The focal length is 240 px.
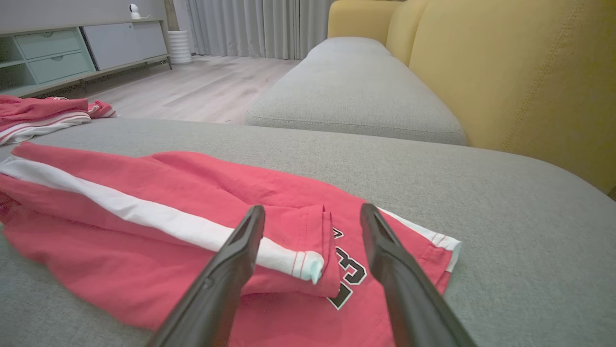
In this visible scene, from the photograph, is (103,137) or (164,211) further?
(103,137)

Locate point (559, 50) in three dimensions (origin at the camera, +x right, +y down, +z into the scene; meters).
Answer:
(0.430, -0.244, 0.377)

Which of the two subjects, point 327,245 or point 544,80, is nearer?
point 327,245

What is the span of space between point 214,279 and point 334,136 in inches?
13.55

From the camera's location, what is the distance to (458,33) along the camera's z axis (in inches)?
28.45

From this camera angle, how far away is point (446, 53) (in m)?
0.80

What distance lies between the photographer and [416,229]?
7.72 inches

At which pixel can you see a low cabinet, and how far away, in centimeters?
(72, 48), 163.7 centimeters

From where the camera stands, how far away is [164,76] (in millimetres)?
2409

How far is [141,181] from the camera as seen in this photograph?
0.628ft

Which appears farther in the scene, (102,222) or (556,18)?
(556,18)

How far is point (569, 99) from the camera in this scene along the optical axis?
401mm

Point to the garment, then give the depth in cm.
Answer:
(144, 193), 18.6 cm

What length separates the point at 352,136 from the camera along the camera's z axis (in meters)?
0.40

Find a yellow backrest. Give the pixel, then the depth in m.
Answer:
(506,72), 0.474 m

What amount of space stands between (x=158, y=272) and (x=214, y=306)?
0.379ft

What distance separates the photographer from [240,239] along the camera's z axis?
0.284 feet

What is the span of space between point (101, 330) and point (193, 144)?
0.24 m

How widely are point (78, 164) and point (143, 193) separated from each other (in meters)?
0.07

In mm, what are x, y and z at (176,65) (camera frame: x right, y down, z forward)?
(-1612, -1556, 2858)
